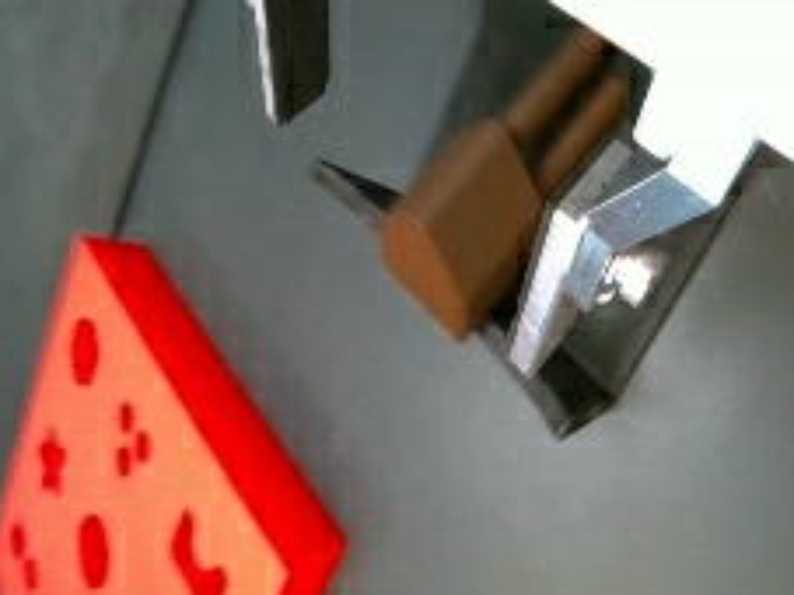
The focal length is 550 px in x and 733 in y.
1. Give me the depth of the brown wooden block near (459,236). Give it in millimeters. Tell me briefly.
Somewhere near 172mm.
